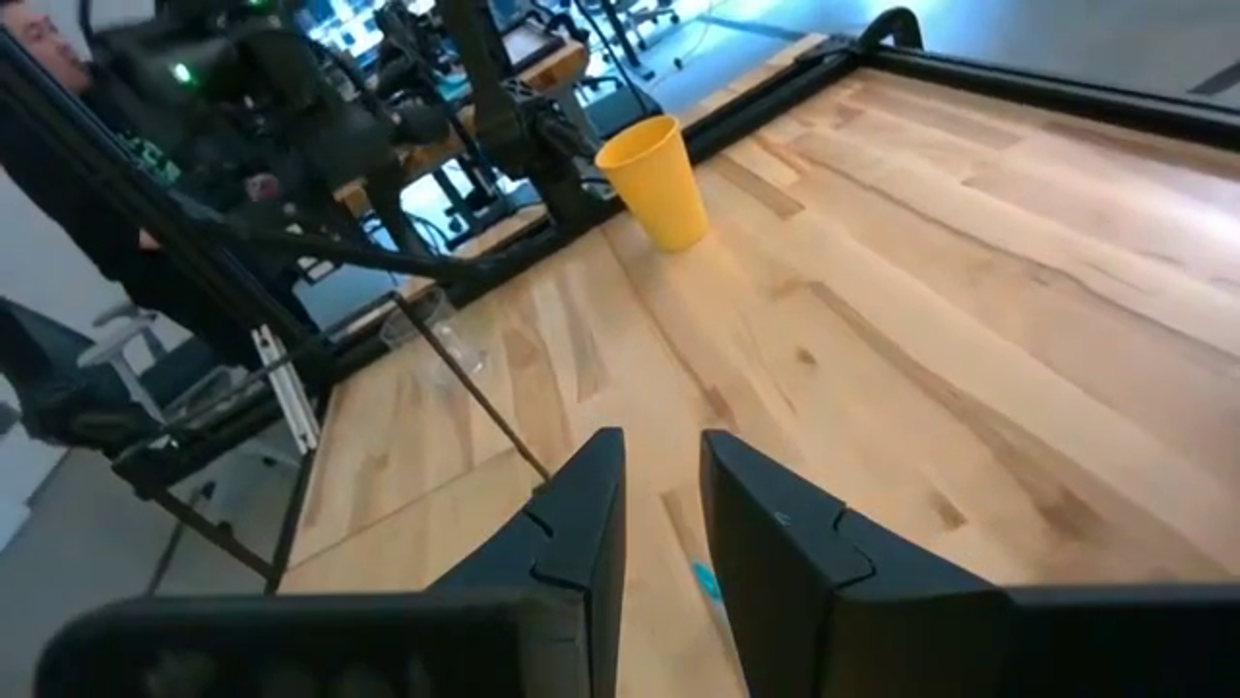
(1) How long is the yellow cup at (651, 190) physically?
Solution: 0.127 m
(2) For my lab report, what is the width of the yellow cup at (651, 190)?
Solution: 0.066 m
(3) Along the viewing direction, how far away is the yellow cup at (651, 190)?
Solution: 0.566 m
